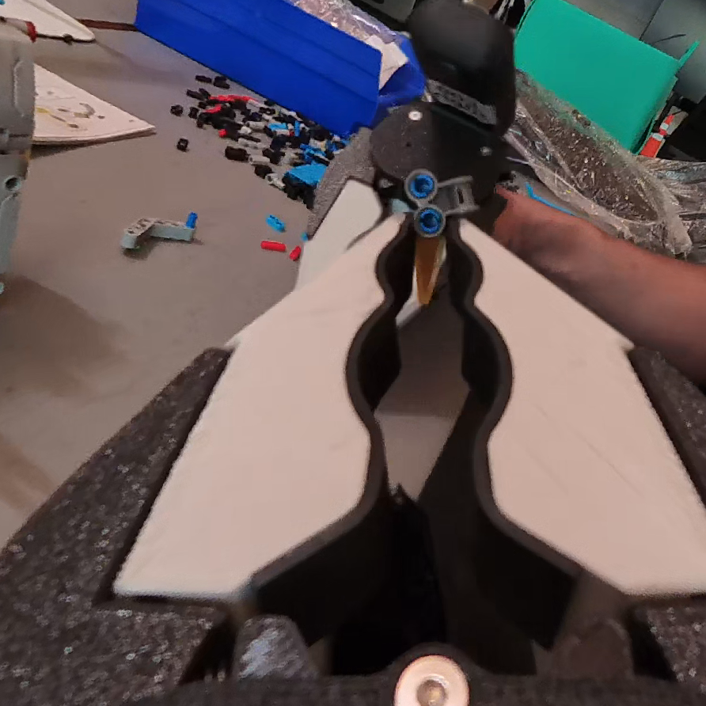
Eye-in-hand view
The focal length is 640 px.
What's the spatial distance between the surface at column 592, row 166 and the surface at column 84, row 210?
72.4 centimetres.

Depth estimate for the surface at column 64, row 294, please.
31.2 centimetres.

How far from the camera would you say the surface at column 84, row 210 is?
37.2 centimetres.

What's the depth to the surface at column 586, row 64?
139.0 centimetres.

